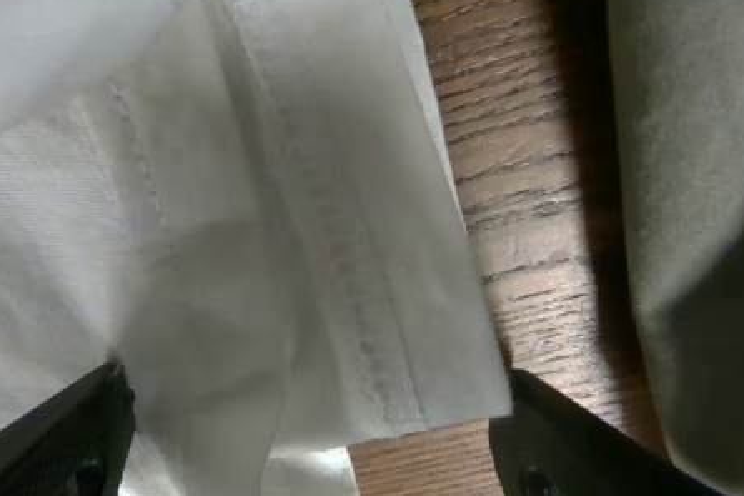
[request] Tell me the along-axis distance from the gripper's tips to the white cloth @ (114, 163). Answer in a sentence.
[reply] In the gripper's forward direction, the gap from the tips to the white cloth @ (114, 163) measures 0.6cm.
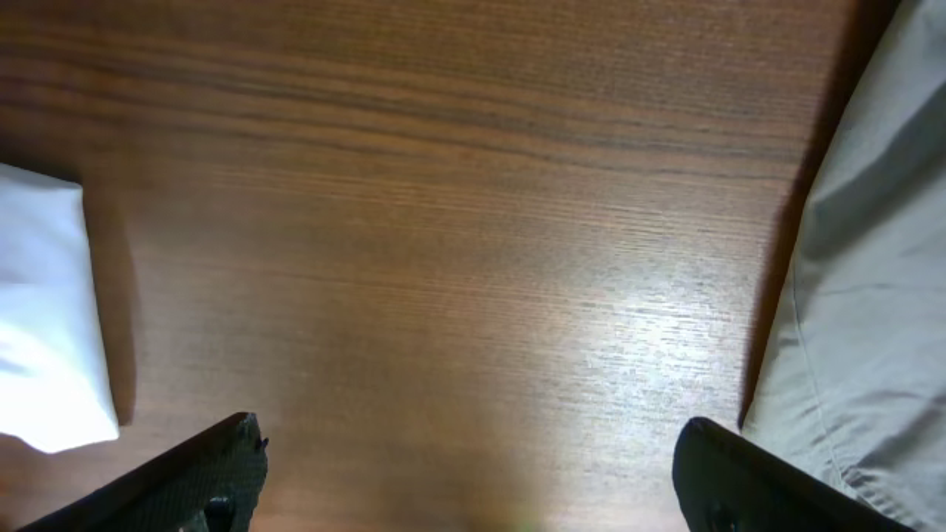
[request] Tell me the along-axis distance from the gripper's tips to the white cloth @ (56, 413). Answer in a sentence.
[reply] In the gripper's forward direction, the gap from the tips to the white cloth @ (56, 413) measures 13.1cm.
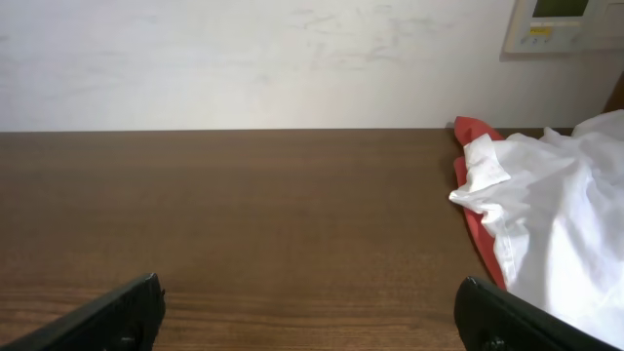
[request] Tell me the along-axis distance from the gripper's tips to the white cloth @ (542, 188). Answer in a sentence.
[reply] In the gripper's forward direction, the gap from the tips to the white cloth @ (542, 188) measures 23.9cm.
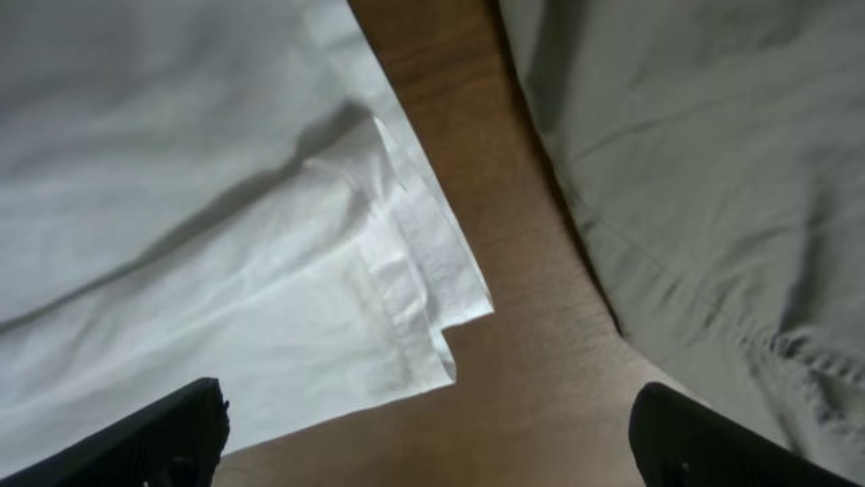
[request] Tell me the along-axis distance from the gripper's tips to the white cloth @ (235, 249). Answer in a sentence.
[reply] In the gripper's forward direction, the gap from the tips to the white cloth @ (235, 249) measures 12.6cm.
